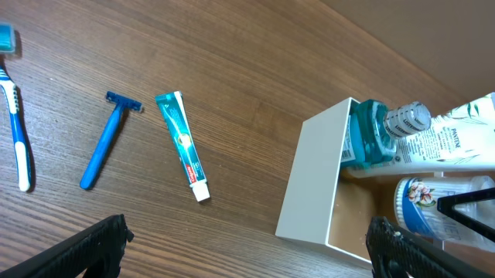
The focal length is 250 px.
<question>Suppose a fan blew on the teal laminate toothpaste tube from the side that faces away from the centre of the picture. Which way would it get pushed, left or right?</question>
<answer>Right</answer>
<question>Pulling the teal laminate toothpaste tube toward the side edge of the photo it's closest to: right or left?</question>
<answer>Left</answer>
